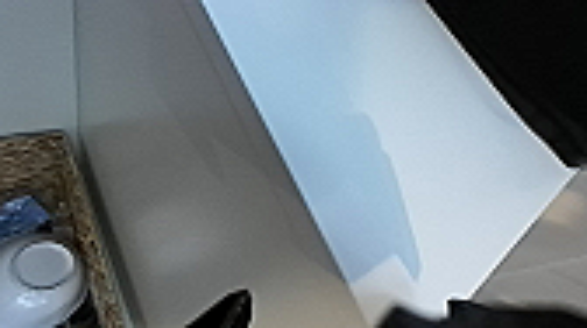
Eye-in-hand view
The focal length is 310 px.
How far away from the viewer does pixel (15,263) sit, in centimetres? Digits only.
52.9
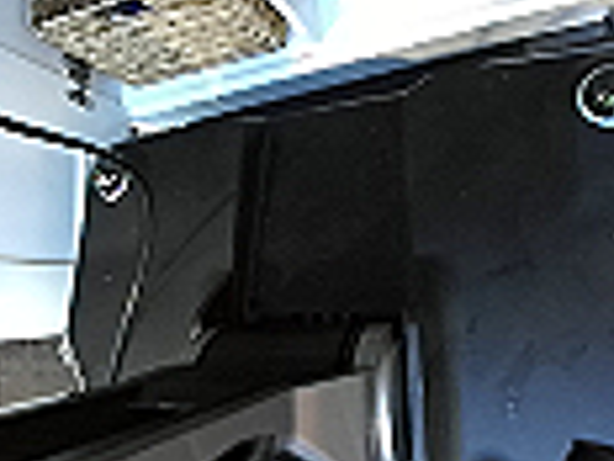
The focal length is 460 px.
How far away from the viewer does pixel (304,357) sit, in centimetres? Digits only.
34.6
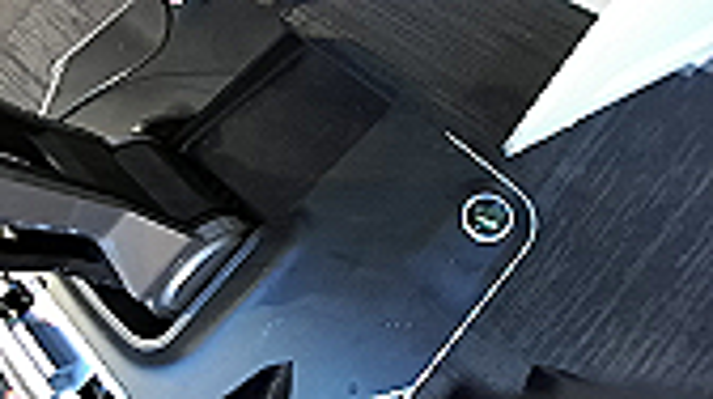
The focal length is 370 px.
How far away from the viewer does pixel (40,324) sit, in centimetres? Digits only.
42.2
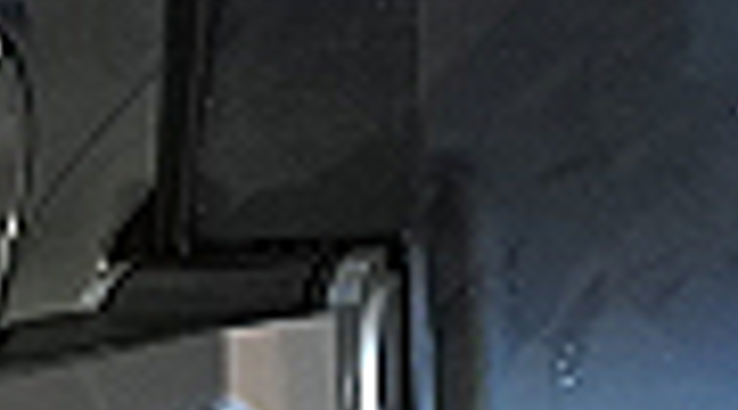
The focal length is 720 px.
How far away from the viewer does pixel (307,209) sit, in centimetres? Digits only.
47.9
